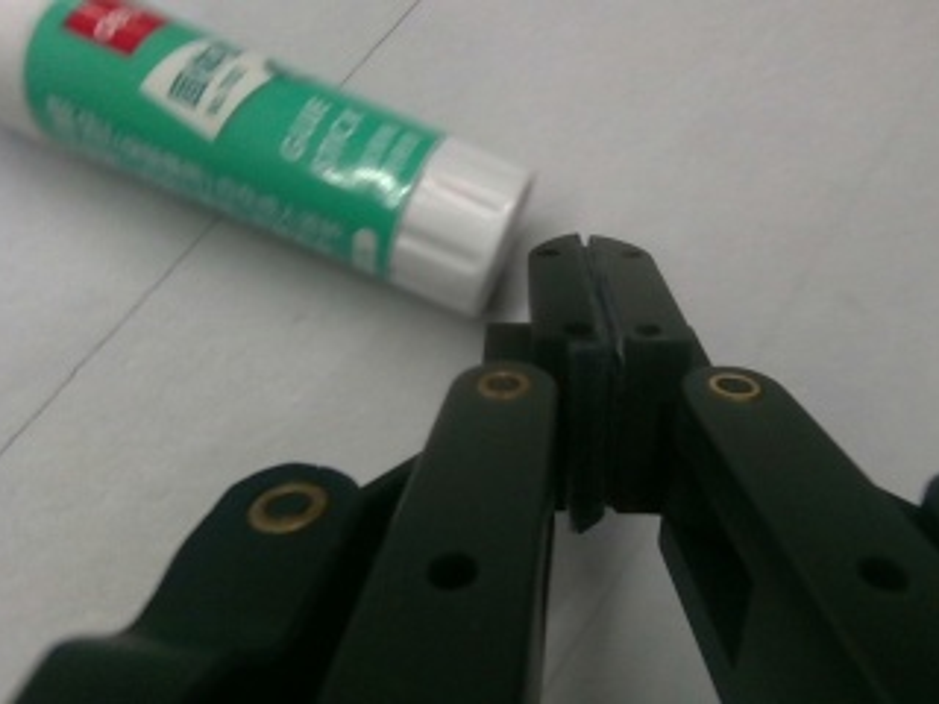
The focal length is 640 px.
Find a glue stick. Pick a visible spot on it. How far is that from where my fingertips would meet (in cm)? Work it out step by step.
Where the fingertips would meet: at (568, 324), depth: about 10.8 cm
Glue stick: at (98, 74), depth: about 9.0 cm
Ahead = object depth - fingertip depth = 9.0 - 10.8 = -1.8 cm
Right of the fingertips: about -6.7 cm
Down from the fingertips: about -3.5 cm
Distance = sqrt(ahead^2 + right^2 + down^2) = sqrt((-1.8)^2 + (-6.7)^2 + (-3.5)^2) = 7.8 cm
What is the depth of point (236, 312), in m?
0.109
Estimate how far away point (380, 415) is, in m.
0.108
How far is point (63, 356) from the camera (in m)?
0.105
